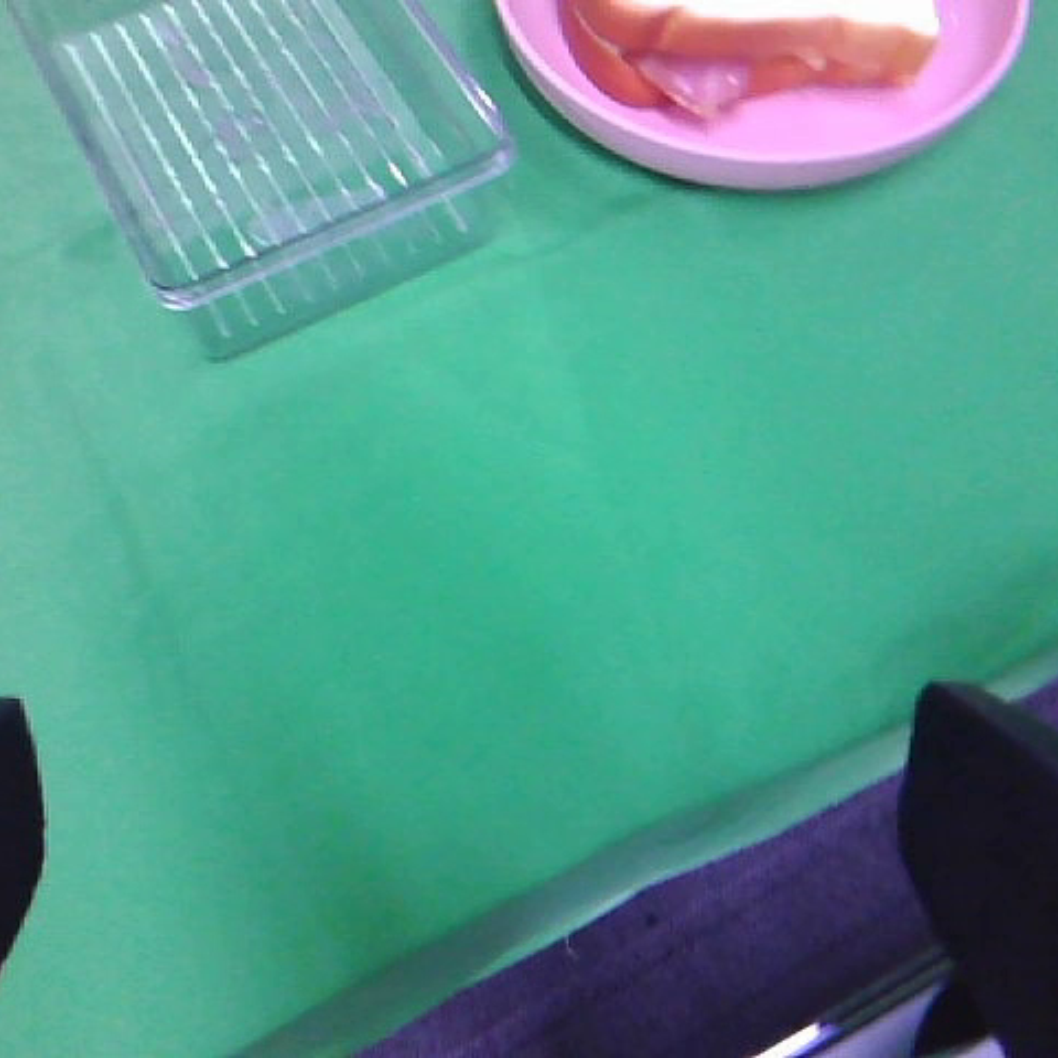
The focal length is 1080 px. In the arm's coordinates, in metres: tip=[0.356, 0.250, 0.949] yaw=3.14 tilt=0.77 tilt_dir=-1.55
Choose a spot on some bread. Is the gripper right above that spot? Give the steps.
Bread: pixel (702, 56)
Going straight down, the gripper lands at: (468, 886)
Gap right in the image ≈ 0.087 m
Gap up in the image ≈ 0.289 m
Image right, in the arm's axes = (cos(yaw), sin(yaw)) = (cos(3.14), sin(3.14)) = (-1.000, 0.002)
Image up, in the arm's axes = (-sin(yaw), cos(yaw)) = (-0.002, -1.000)
Move = gap right × image right + gap up × image up = 0.087 × (-1.000, 0.002) + 0.289 × (-0.002, -1.000) = (-0.088, -0.289) m
Goal = tip + move = (0.356, 0.250) + (-0.088, -0.289) = (0.268, -0.039) m
Distance to move = √((-0.088)² + (-0.289)²) = 0.302 m
Lined up (within 0.02 m)? 0.302 ≥ 0.02, so no
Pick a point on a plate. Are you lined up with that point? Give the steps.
Plate: pixel (810, 137)
Going straight down, the gripper lands at: (468, 886)
Gap right in the image ≈ 0.132 m
Gap up in the image ≈ 0.272 m
Image right, in the arm's axes = (cos(yaw), sin(yaw)) = (cos(3.14), sin(3.14)) = (-1.000, 0.002)
Image up, in the arm's axes = (-sin(yaw), cos(yaw)) = (-0.002, -1.000)
Move = gap right × image right + gap up × image up = 0.132 × (-1.000, 0.002) + 0.272 × (-0.002, -1.000) = (-0.133, -0.272) m
Goal = tip + move = (0.356, 0.250) + (-0.133, -0.272) = (0.223, -0.022) m
Distance to move = √((-0.133)² + (-0.272)²) = 0.303 m
Lined up (within 0.02 m)? 0.303 ≥ 0.02, so no
